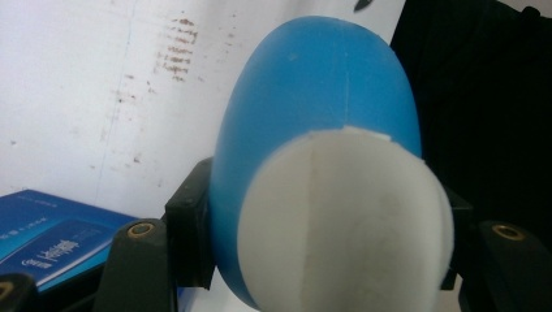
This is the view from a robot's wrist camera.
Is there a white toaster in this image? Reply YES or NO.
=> NO.
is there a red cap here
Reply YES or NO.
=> NO.
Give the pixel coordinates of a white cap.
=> column 345, row 220
